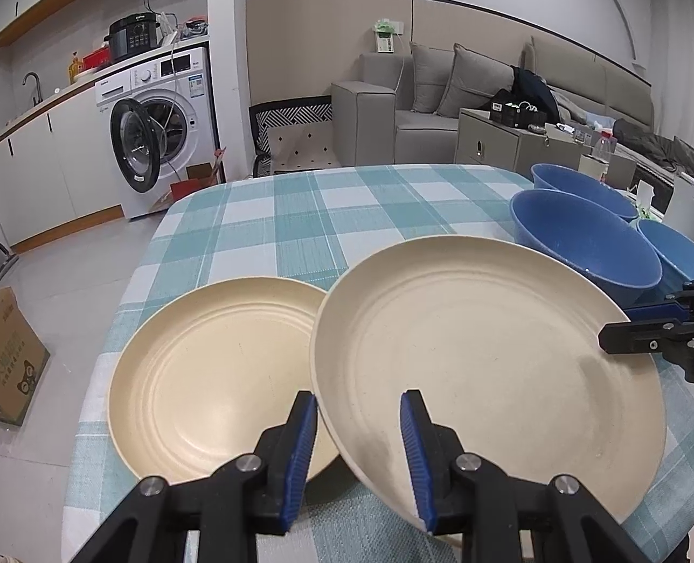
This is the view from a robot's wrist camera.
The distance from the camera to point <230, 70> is 1.3 m.
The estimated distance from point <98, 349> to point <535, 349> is 1.2 m.
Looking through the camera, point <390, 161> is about 1.5 m away.
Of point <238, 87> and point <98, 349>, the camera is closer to point <98, 349>.
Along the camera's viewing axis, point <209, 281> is 0.3 m out.
